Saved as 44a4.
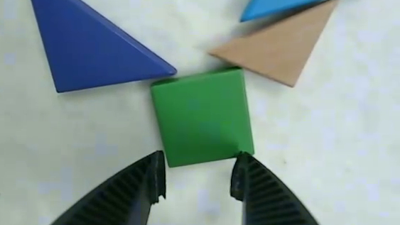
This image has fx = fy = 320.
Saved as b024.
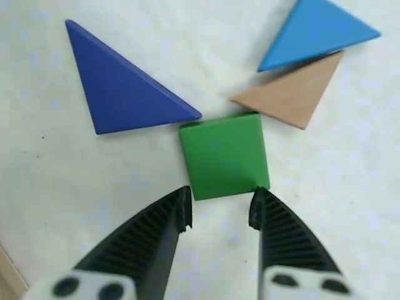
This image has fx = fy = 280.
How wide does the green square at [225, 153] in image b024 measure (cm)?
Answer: 3.5 cm
